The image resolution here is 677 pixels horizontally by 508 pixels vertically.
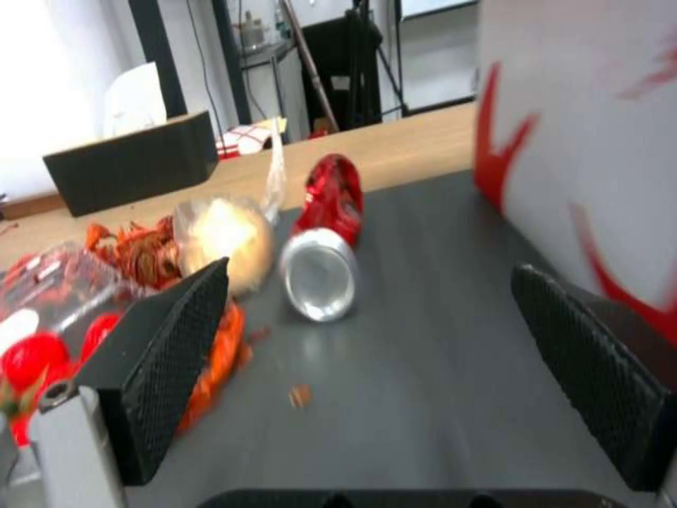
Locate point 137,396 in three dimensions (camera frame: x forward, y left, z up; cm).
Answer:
(6.9, 4.1, -2.2)

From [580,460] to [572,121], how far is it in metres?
0.119

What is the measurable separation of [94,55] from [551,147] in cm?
76.5

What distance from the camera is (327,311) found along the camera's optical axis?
243 millimetres

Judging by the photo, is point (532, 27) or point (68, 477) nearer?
point (68, 477)

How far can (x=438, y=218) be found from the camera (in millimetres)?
320

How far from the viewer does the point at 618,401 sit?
0.076m

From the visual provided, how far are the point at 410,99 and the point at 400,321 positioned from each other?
2.568 meters

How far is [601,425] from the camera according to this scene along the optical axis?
3.23 inches

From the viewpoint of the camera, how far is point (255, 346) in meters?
0.243

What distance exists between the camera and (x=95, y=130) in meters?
0.623

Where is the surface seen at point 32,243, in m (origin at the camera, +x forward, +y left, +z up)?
(0.498, 0.453, 0.011)

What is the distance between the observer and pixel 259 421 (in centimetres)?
19.6

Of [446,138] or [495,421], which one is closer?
[495,421]

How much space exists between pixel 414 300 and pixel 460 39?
2.587 meters

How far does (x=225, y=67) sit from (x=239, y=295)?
1074 mm

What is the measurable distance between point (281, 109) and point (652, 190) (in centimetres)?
172.0

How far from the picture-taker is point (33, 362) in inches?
8.30

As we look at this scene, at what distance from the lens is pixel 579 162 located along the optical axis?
6.65 inches

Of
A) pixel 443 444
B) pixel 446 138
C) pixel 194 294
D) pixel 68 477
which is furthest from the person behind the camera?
pixel 446 138

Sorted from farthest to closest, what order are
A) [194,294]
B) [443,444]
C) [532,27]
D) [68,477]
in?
[532,27] > [443,444] > [194,294] > [68,477]

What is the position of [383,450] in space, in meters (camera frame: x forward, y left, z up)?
(0.168, -0.021, -0.073)

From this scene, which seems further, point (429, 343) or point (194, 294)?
point (429, 343)
